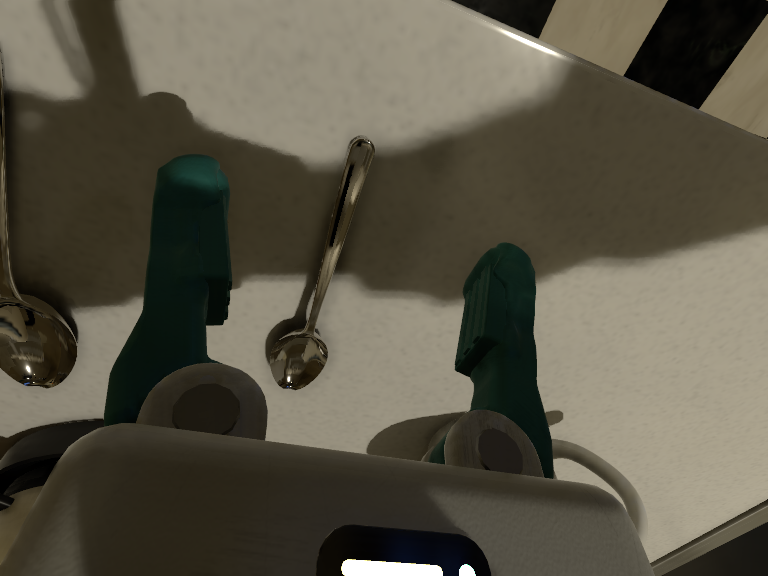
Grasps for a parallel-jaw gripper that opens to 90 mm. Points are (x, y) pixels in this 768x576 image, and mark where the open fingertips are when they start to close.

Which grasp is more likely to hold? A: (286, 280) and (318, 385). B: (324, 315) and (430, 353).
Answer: A

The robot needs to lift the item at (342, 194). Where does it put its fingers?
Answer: [[281, 297], [345, 305]]

